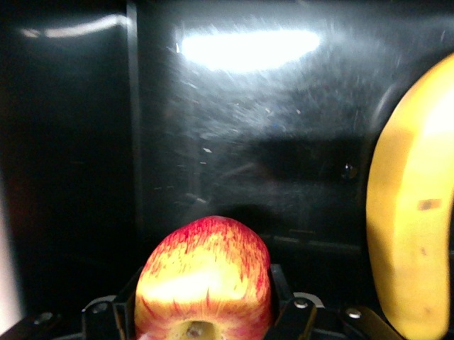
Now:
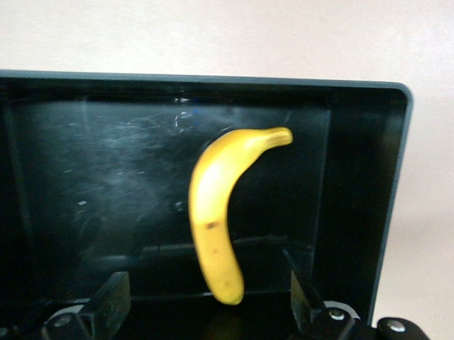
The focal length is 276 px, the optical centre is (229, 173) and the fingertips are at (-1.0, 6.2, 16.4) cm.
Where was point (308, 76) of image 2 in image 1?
out of view
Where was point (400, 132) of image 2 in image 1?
out of view
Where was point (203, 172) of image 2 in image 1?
[431, 103]
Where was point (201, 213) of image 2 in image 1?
[417, 178]
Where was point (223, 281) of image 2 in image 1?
[422, 305]
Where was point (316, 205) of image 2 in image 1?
out of view
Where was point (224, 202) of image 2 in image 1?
out of view
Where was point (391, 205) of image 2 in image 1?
out of view
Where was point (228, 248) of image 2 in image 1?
[443, 251]
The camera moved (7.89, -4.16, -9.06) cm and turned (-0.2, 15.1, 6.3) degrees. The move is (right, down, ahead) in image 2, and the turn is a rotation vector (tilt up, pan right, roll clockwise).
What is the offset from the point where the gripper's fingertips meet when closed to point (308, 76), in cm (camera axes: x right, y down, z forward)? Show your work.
Same point in image 1: out of view, so can't triangulate
Depth ≈ 26.5 cm
Right of the camera = (x - centre x) × depth / focal length = (308 - 229) × 26.5 / 276 = 7.6 cm
Down from the camera = (y - centre y) × depth / focal length = (76 - 173) × 26.5 / 276 = -9.3 cm
From the fingertips = (right, down, depth) - fingertips = (7.6, -9.3, 26.5) - (-1.0, 6.2, 16.4) = (8.6, -15.5, 10.1) cm
Between the fingers? no
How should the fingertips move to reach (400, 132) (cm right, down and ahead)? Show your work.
Same point in image 1: out of view, so can't triangulate
Depth ≈ 19.5 cm
Right of the camera = (x - centre x) × depth / focal length = (400 - 229) × 19.5 / 276 = 12.1 cm
Down from the camera = (y - centre y) × depth / focal length = (132 - 173) × 19.5 / 276 = -2.9 cm
From the fingertips = (right, down, depth) - fingertips = (12.1, -2.9, 19.5) - (-1.0, 6.2, 16.4) = (13.1, -9.1, 3.1) cm
Between the fingers? no
